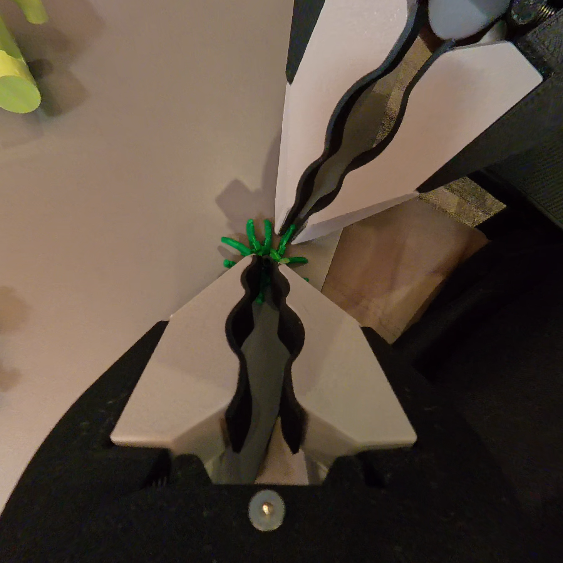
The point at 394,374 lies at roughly 3 inches from the camera.
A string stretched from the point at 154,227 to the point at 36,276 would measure 2 inches.
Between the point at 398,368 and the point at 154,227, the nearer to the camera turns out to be the point at 398,368.
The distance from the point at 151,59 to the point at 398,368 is 7 inches.
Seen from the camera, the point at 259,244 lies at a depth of 6 inches.
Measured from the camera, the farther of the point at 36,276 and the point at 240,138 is the point at 240,138.
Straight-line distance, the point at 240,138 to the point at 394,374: 6 inches.
